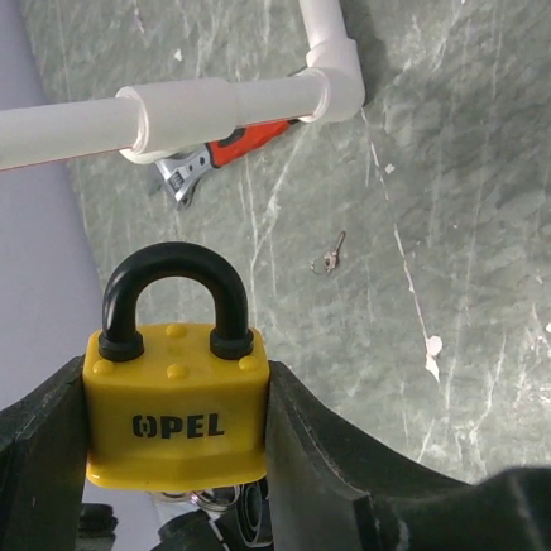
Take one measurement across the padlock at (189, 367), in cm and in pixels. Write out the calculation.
Actual span ≈ 4.3 cm
Opposite edges: (84, 367), (268, 367)
Span in pixels = 268 - 84 = 184 px
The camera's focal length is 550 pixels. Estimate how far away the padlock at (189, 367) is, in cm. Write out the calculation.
Distance from the camera = focal length * actual span / span in pixels = 550 * 4.3 / 184 = 12.9 cm
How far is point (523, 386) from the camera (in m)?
0.338
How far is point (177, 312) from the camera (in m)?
0.649
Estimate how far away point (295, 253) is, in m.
0.469
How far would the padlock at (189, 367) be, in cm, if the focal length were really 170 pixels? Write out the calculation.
Distance from the camera = focal length * actual span / span in pixels = 170 * 4.3 / 184 = 4.0 cm
